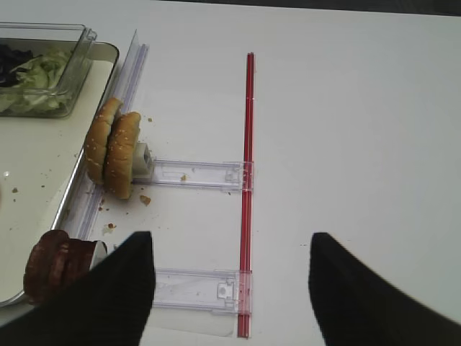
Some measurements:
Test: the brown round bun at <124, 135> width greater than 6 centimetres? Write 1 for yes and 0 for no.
0
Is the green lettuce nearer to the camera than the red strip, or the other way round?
red strip
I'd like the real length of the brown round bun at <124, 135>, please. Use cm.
8.2
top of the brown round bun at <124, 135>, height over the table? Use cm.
8.0
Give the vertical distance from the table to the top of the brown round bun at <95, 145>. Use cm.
9.2
